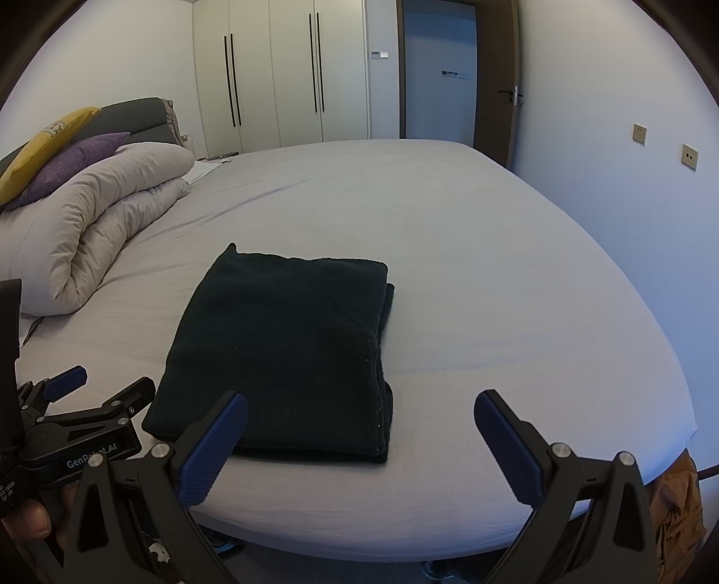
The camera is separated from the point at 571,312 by 0.30m.
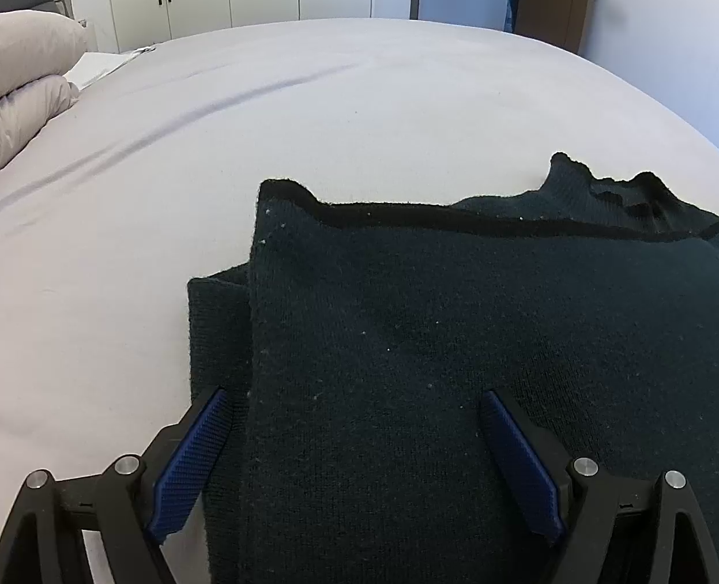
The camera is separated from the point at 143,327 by 0.13m.
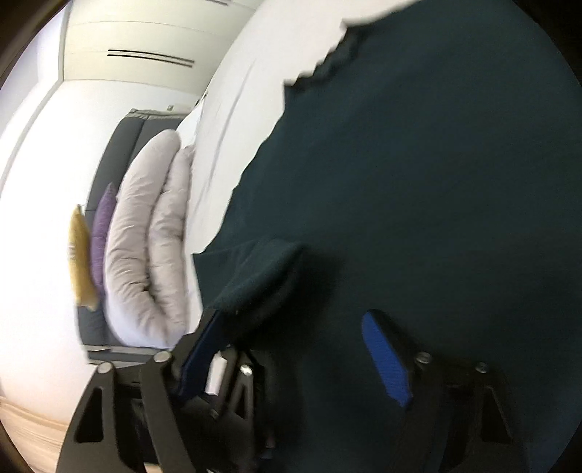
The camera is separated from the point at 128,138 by 1.29m.
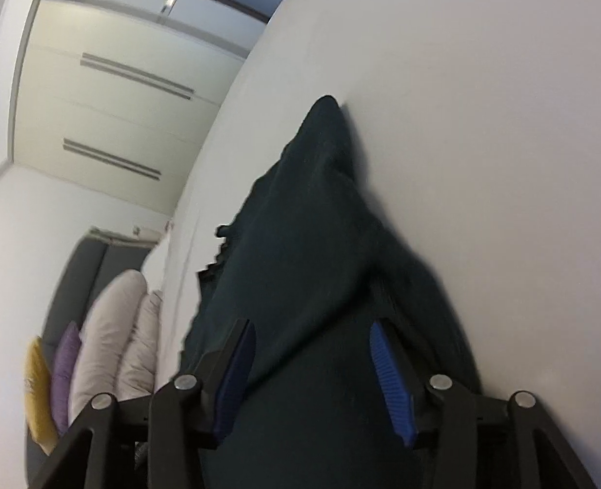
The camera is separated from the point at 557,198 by 0.06m.
